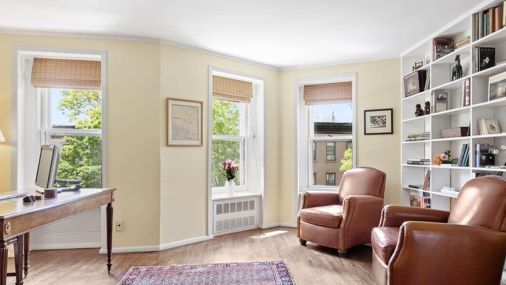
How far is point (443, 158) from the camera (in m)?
3.79
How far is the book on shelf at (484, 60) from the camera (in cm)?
312.9
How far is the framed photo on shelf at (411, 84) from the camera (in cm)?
431.2
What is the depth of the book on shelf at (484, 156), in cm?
313.7
